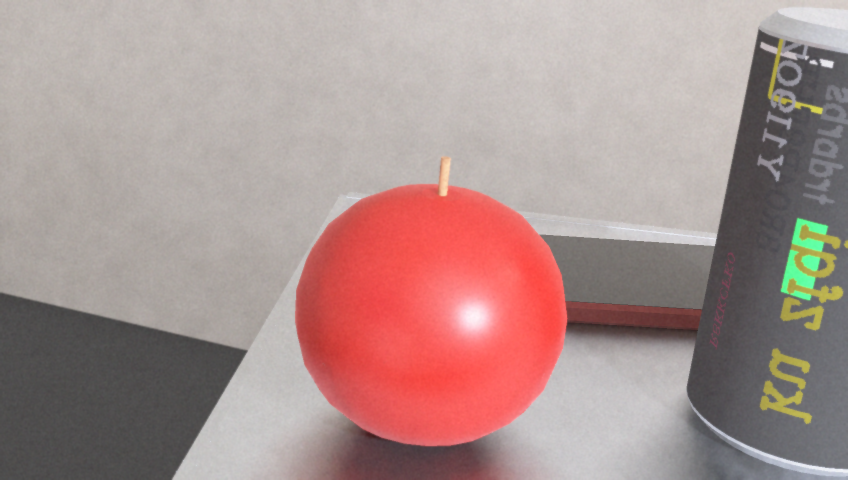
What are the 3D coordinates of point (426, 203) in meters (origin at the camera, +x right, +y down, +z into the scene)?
(0.001, -0.010, 0.262)

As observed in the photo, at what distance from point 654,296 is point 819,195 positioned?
123 mm

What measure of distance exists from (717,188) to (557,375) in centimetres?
231.9

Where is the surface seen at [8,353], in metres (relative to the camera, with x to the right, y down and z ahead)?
(-1.232, 0.337, 2.980)

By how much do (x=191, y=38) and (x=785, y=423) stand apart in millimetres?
2759

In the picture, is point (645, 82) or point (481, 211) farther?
point (645, 82)

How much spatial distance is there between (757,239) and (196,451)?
0.529ft

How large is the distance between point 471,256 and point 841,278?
97 mm

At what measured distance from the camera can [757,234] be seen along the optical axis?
272 mm

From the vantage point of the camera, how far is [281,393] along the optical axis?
0.985 ft

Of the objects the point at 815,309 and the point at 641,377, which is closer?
the point at 815,309

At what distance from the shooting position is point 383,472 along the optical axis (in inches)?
10.47

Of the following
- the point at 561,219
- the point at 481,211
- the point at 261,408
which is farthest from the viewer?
the point at 561,219

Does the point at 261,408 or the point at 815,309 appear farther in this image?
the point at 261,408

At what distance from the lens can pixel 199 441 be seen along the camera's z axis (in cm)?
27.2

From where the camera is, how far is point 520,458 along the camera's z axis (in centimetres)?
27.8

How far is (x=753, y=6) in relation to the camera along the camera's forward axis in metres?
2.374

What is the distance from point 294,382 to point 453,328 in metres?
0.082

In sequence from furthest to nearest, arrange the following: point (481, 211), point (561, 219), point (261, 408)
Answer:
point (561, 219) → point (261, 408) → point (481, 211)

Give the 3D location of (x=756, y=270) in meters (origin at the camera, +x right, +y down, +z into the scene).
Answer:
(0.091, 0.008, 0.274)

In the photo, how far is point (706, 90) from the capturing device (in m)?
2.466

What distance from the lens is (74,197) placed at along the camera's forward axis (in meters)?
3.153

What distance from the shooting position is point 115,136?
3.036 meters
